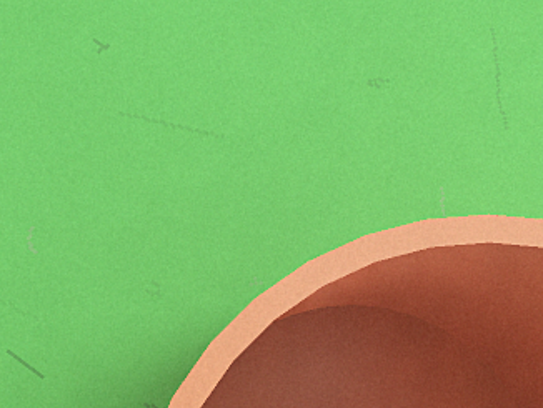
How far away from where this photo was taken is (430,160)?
0.200m

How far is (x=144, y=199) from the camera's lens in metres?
0.193

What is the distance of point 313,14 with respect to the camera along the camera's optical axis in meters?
0.203

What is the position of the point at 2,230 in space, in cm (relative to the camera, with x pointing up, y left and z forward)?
(-0.5, 5.4, 19.0)

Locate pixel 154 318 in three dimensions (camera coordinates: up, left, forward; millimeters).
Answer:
(-23, 23, 189)

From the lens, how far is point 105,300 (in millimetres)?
189

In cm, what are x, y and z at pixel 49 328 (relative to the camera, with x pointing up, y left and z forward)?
(-2.5, 4.4, 18.7)

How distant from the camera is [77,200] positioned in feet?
0.630

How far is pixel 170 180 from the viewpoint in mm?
194

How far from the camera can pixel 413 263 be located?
0.393 feet

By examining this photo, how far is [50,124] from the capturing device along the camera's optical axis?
19.4cm

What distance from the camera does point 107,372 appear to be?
187 mm
